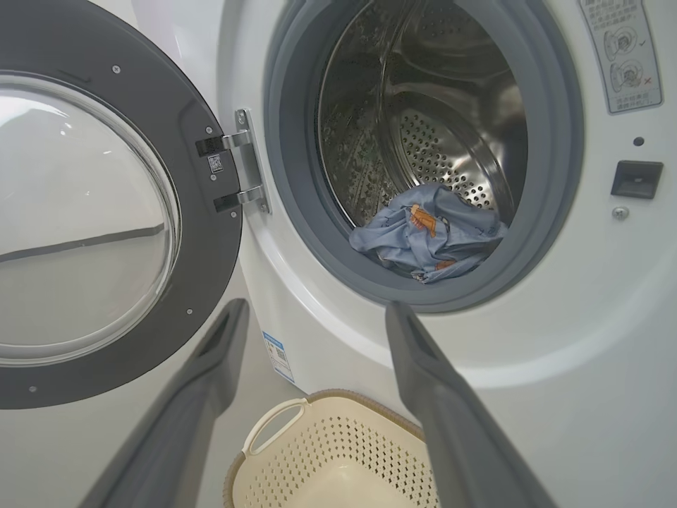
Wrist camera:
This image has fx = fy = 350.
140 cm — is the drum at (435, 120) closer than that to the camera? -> Yes.
